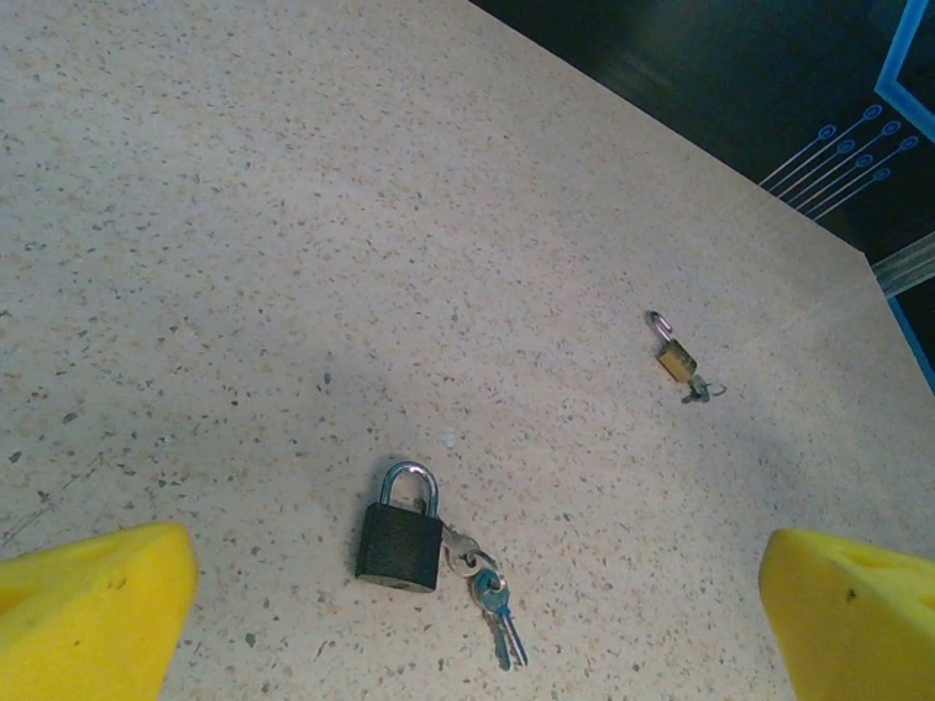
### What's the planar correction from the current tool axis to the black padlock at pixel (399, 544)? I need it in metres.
left by 0.029 meters, then down by 0.094 meters

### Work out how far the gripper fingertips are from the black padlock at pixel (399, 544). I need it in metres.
0.136 meters

